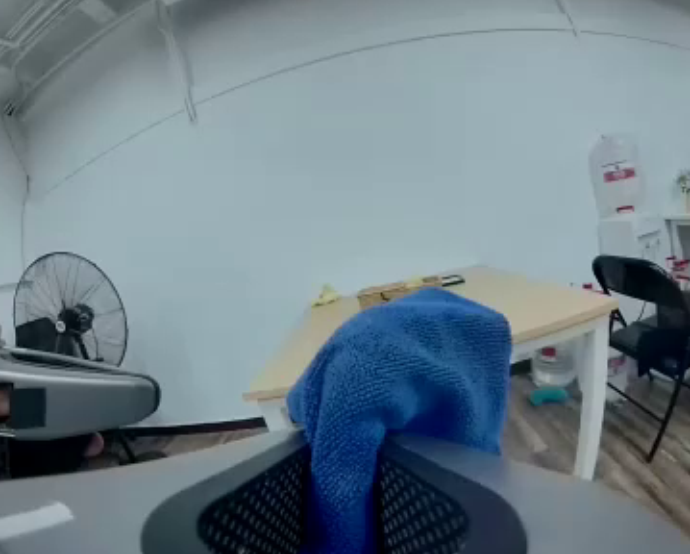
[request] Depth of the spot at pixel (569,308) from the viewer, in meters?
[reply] 0.646 meters.
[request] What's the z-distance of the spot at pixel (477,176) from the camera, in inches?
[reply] 61.9 inches.
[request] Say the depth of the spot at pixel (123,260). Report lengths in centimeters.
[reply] 175.4 centimeters.
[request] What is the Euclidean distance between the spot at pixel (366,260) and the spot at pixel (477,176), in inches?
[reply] 32.4 inches.
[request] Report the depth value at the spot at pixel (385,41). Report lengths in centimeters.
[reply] 152.5 centimeters.
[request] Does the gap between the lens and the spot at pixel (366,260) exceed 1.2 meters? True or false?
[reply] True.
